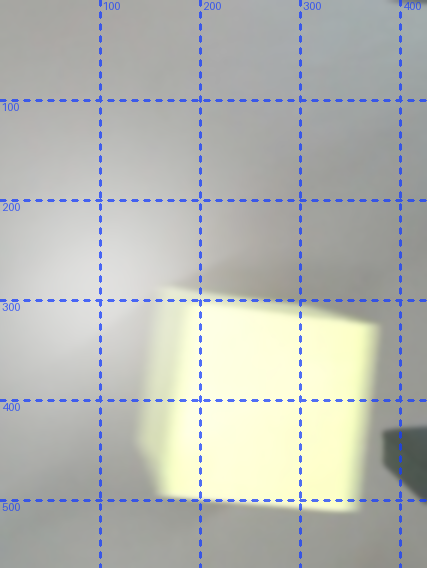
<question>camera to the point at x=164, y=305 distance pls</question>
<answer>28.6 centimetres</answer>
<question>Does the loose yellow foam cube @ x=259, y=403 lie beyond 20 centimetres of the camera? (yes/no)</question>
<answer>yes</answer>
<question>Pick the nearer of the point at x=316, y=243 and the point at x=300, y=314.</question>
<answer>the point at x=300, y=314</answer>
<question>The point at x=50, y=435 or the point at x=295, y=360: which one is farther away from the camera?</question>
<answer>the point at x=50, y=435</answer>
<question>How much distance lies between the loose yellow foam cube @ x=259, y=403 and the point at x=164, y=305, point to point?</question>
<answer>6.6 centimetres</answer>
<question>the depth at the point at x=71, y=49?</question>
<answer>27.4 centimetres</answer>
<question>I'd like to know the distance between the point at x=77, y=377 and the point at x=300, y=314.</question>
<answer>9.4 centimetres</answer>
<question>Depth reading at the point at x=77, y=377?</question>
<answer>28.6 centimetres</answer>
